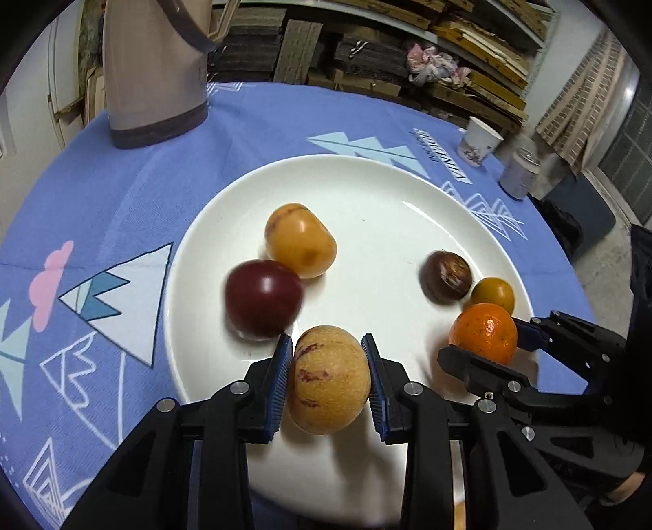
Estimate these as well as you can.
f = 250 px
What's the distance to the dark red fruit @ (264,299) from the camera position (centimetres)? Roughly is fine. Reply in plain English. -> The depth of the dark red fruit @ (264,299) is 11 cm.
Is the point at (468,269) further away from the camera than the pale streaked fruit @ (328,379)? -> Yes
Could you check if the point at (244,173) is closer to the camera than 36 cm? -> Yes
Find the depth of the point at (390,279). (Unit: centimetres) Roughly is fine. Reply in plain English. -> The estimated depth of the point at (390,279) from the camera is 17 cm.
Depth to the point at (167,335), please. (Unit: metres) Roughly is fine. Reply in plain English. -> Relative to the camera, the point at (167,335) sits at a depth of 0.09 m.
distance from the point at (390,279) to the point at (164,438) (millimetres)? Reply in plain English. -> Going straight from the point at (390,279) to the point at (164,438) covers 162 mm.
